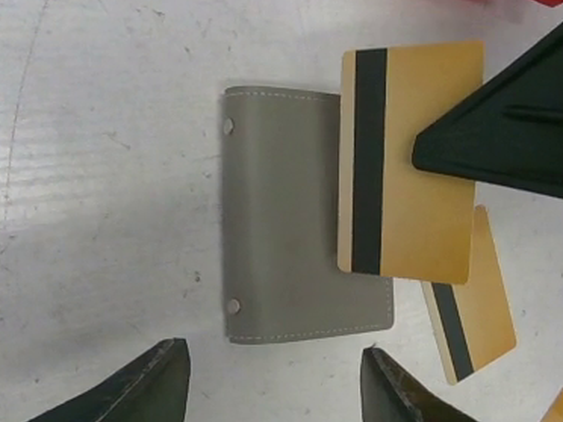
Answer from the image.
In image terms, the vertical direction the gold credit card @ x=404, y=215 must move to reach the grey card holder @ x=286, y=289 is down.
The side of the image the grey card holder @ x=286, y=289 must move toward to reach the gold credit card @ x=404, y=215 is the right.
